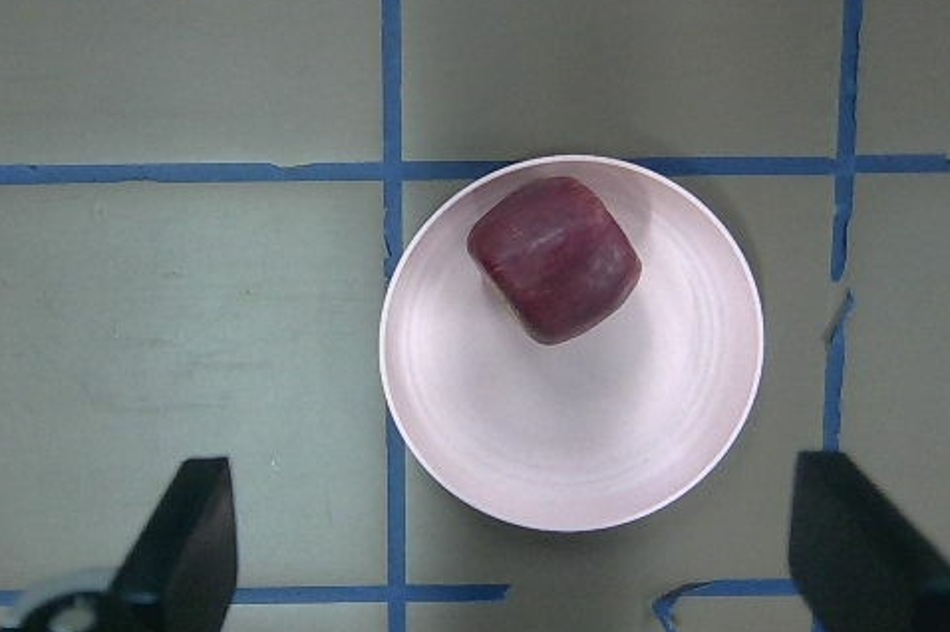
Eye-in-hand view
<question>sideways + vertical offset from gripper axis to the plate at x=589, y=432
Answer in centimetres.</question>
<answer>right: 6.0cm and down: 12.7cm</answer>
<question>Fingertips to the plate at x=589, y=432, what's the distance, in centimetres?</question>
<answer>35.7cm</answer>
